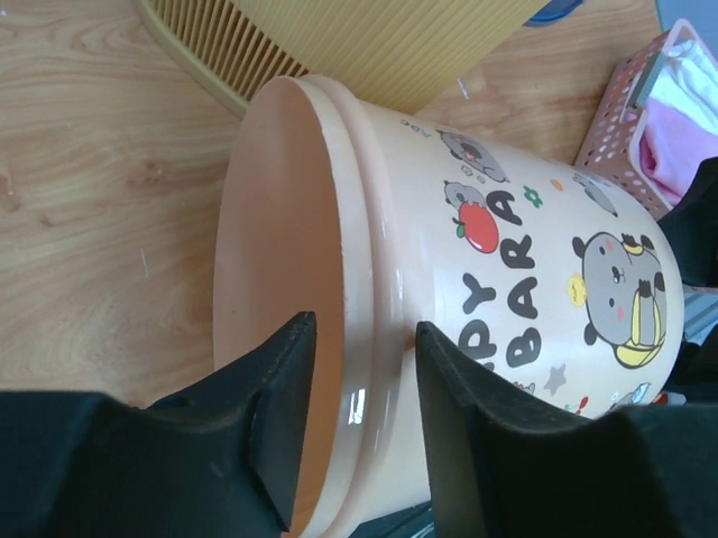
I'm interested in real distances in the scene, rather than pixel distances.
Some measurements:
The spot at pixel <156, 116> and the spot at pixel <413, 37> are 0.210m apart.
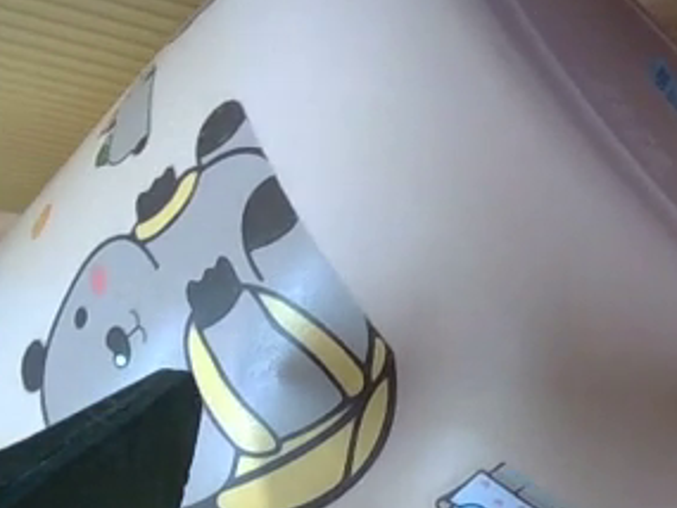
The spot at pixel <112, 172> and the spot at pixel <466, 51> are 0.086m apart.
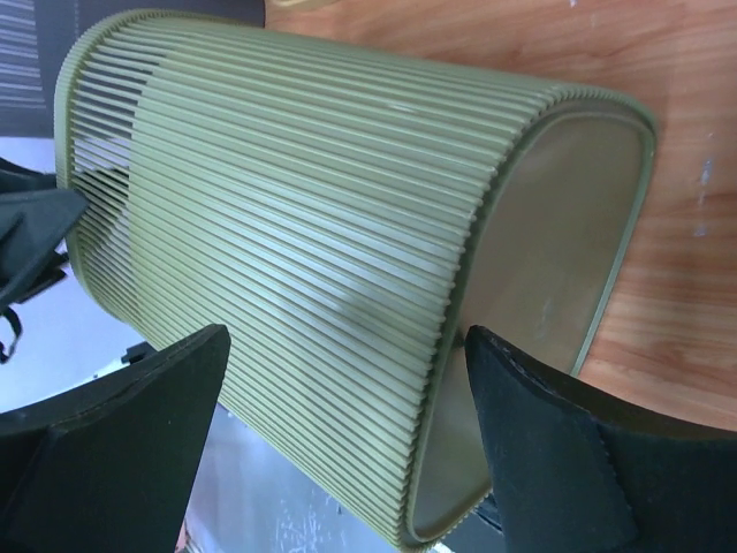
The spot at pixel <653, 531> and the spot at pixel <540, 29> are 0.317m apart.
